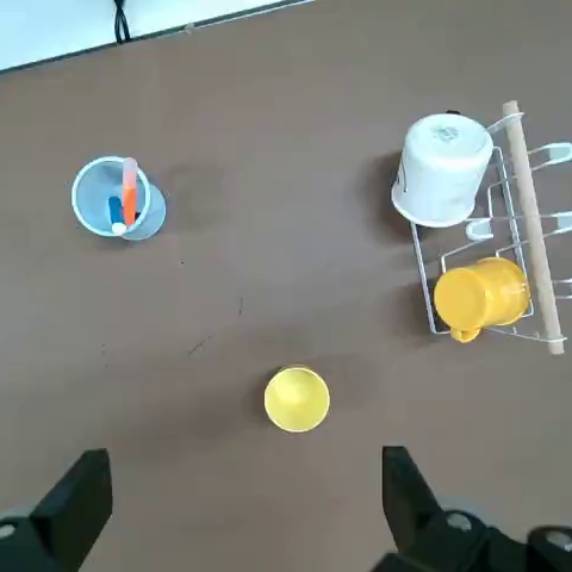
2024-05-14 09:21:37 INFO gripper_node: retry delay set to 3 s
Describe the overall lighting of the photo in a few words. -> Bright and fairly even
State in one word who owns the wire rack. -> Unknown
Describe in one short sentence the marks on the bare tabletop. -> The brown surface has a few small, thin dark marks on it.
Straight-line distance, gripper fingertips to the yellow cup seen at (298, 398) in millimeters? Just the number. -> 434
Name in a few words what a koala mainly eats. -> Eucalyptus leaves
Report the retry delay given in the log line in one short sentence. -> The retry delay is set to 3 s.
